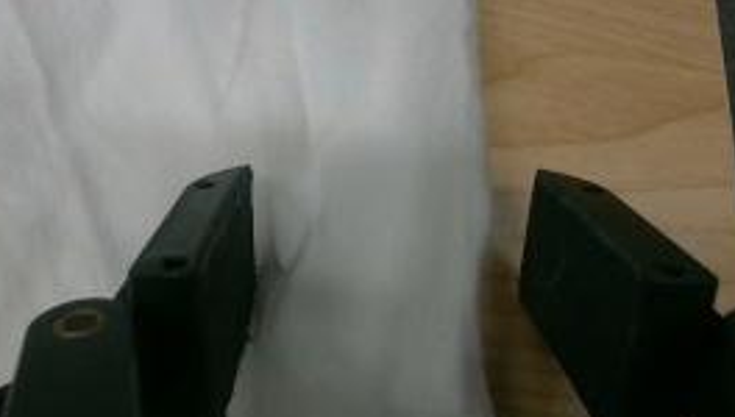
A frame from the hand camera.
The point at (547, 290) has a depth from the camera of 9.7 cm.
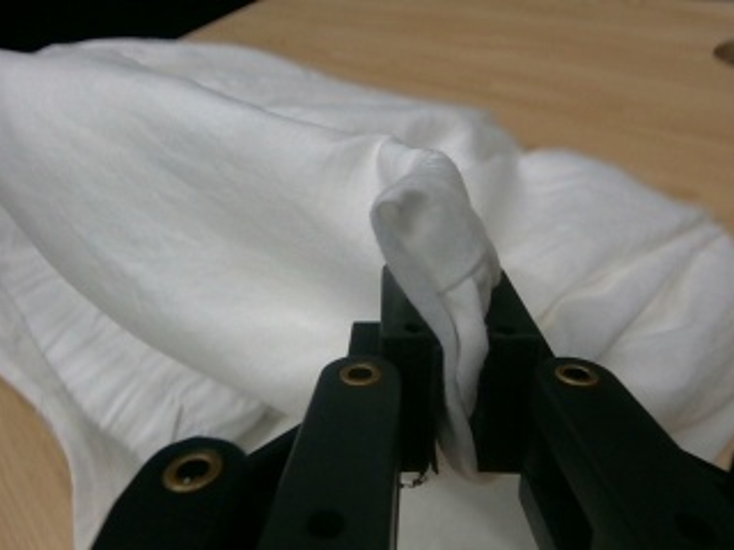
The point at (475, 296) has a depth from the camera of 8.7 cm.
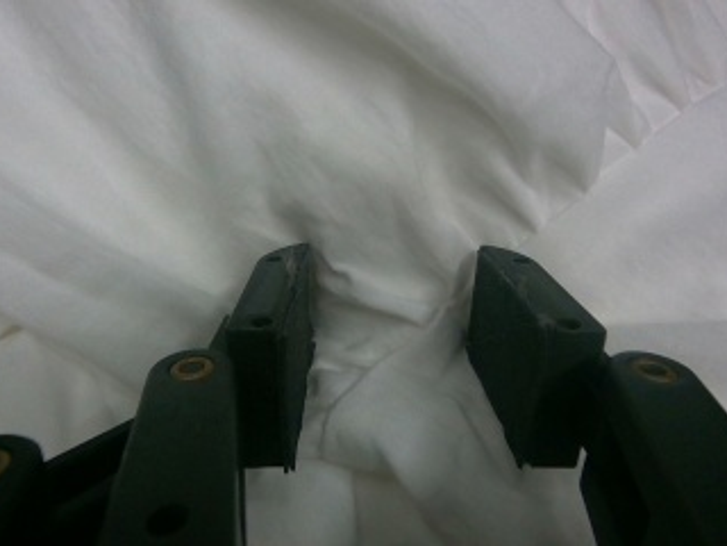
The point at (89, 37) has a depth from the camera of 10.8 cm.
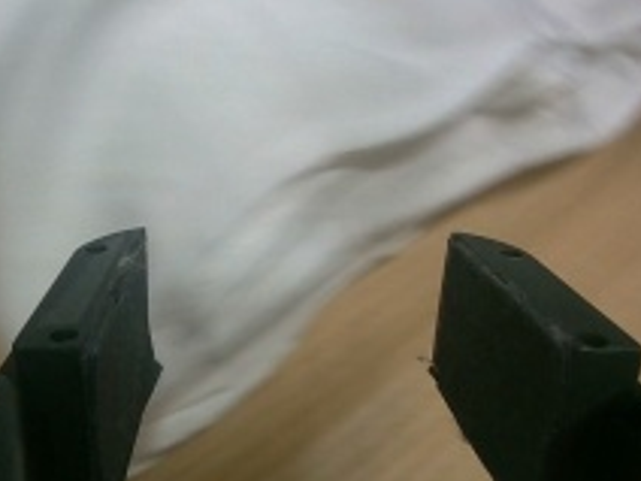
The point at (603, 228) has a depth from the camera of 21.1 cm.
